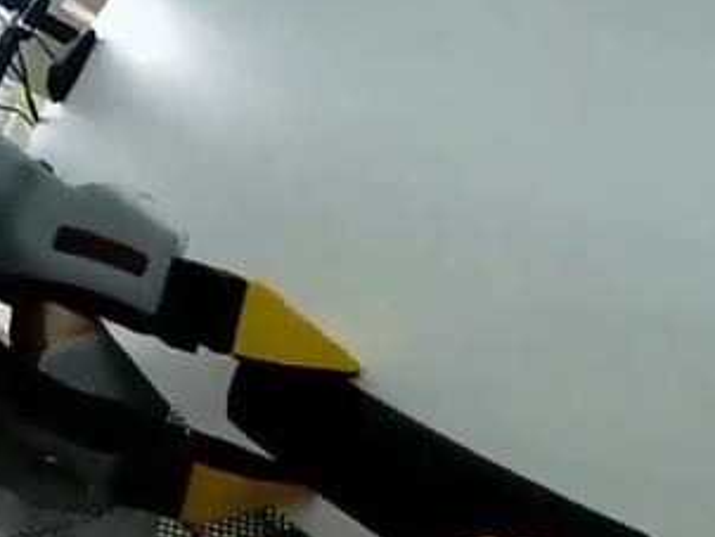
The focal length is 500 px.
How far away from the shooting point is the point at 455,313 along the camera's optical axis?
0.507ft

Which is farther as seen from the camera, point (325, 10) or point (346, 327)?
point (325, 10)

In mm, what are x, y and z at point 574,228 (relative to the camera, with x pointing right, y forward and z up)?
(64, 140, 13)

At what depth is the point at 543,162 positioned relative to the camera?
0.500ft

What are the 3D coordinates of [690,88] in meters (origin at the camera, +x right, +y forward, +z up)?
(0.104, 0.130, 0.063)

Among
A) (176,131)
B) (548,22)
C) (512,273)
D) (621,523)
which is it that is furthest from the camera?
(176,131)

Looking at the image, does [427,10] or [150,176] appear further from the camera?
[150,176]

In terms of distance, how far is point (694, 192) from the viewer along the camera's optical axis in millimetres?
121

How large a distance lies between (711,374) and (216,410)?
18.0 centimetres

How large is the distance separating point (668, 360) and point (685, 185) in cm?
5.4

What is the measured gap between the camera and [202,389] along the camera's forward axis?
205 millimetres

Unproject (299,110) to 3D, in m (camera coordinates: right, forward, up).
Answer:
(-0.030, 0.229, 0.074)

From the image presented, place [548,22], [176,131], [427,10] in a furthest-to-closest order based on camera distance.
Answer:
[176,131] > [427,10] > [548,22]

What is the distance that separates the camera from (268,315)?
0.457 ft

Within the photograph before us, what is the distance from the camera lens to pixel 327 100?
0.22 m

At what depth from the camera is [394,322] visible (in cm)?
16.6

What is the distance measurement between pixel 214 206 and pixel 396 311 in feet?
0.41

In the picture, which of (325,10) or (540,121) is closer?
(540,121)

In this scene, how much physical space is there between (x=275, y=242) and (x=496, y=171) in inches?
3.77

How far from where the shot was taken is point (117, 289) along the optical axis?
117mm

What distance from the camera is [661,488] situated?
10.5 cm

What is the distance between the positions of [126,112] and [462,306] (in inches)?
13.23
